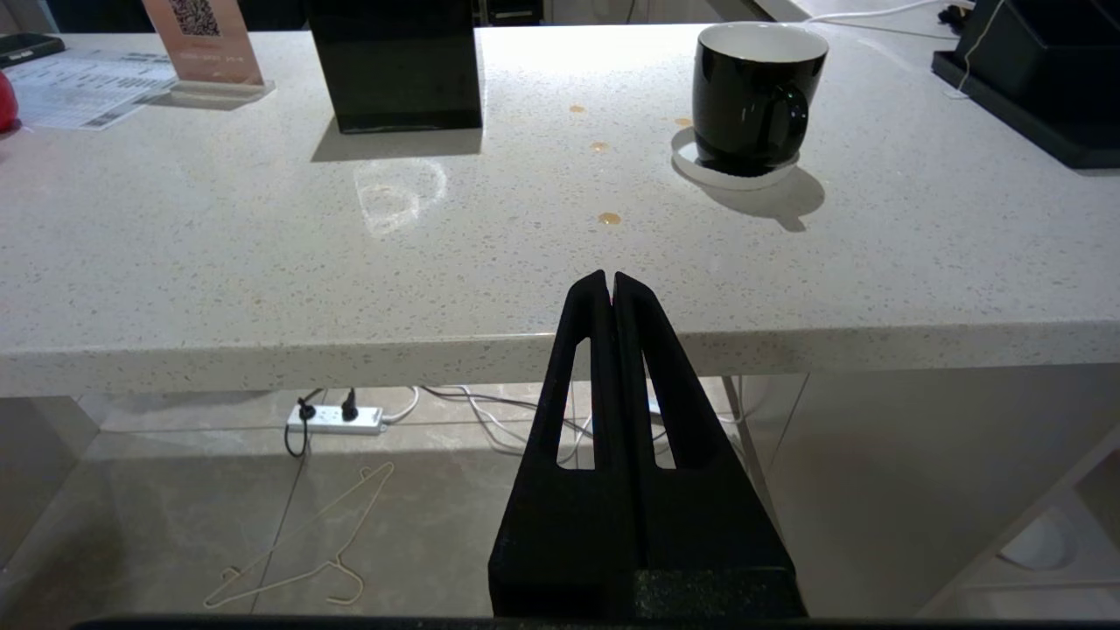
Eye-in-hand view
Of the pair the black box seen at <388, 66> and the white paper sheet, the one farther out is the white paper sheet.
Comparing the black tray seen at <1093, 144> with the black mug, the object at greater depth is the black tray.
